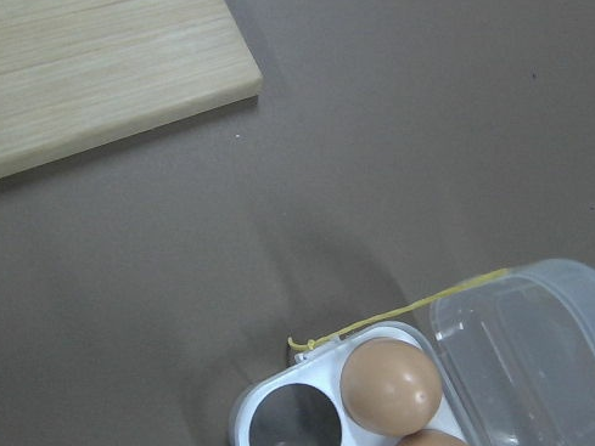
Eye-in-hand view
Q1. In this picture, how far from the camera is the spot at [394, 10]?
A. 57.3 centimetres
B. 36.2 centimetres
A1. B.

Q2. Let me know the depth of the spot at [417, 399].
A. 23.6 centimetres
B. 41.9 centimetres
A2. A.

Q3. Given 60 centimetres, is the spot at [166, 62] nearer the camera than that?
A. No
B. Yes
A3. B.

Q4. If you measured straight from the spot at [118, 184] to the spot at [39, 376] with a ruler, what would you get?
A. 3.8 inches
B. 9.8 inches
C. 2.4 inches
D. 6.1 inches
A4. A.

